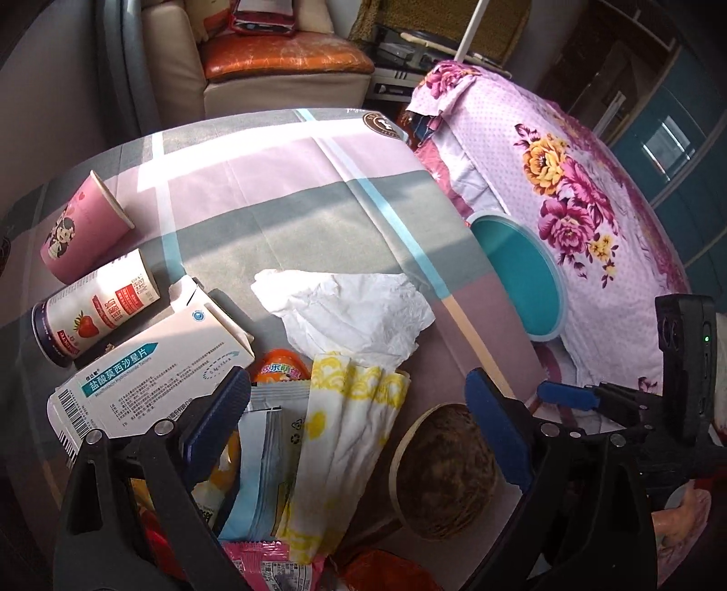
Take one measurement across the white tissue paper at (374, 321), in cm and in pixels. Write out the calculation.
True size ≈ 10.7 cm
Endpoints: (280, 318), (431, 323)
Size in pixels = √((431 - 280)² + (323 - 318)²) = 151 px
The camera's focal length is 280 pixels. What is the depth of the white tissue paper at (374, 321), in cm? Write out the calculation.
Depth = focal length · true size / size in pixels = 280 · 10.7 / 151 = 19.8 cm
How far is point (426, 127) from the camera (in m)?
0.647
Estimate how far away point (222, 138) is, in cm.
27.7
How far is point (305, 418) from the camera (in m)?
0.145
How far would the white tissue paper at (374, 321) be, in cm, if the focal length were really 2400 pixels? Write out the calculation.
Depth = focal length · true size / size in pixels = 2400 · 10.7 / 151 = 170.1 cm
